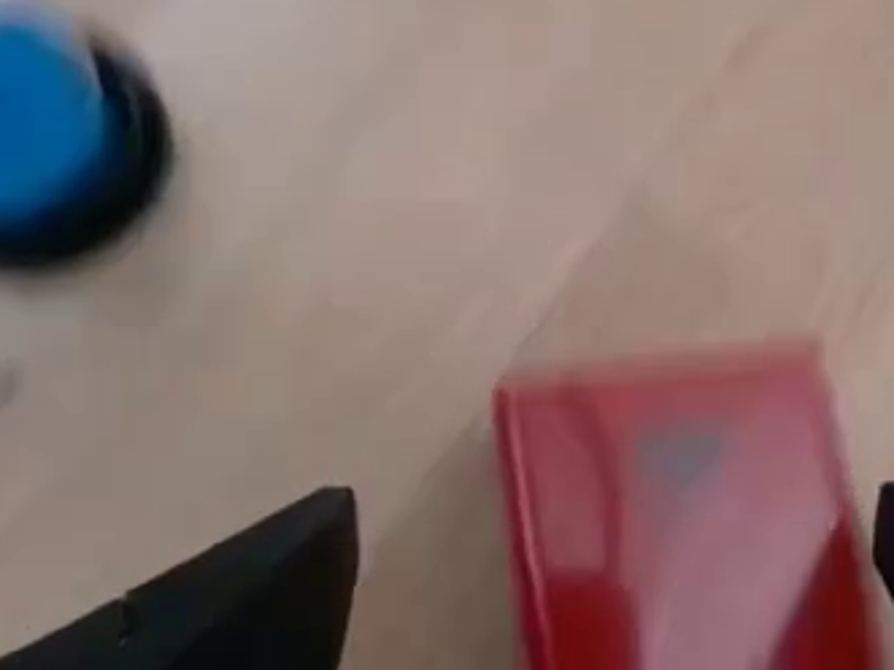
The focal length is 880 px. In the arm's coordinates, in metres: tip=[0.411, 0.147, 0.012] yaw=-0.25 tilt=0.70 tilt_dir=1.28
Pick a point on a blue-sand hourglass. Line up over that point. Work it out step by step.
Blue-sand hourglass: pixel (4, 109)
Going straight down, the gripper lands at: (609, 557)
Offset right in the image ~ -0.088 m
Offset up in the image ~ 0.058 m
Image right, in the arm's axes = (cos(yaw), sin(yaw)) = (cos(-0.25), sin(-0.25)) = (0.969, -0.247)
Image up, in the arm's axes = (-sin(yaw), cos(yaw)) = (0.247, 0.969)
Move = offset right * image right + offset up * image up = -0.088 * (0.969, -0.247) + 0.058 * (0.247, 0.969) = (-0.071, 0.078) m
Goal = tip + move = (0.411, 0.147) + (-0.071, 0.078) = (0.340, 0.225) m
Distance to move = sqrt((-0.071)**2 + 0.078**2) = 0.105 m
Already lined up (within 0.02 m)? 0.105 >= 0.02, so no
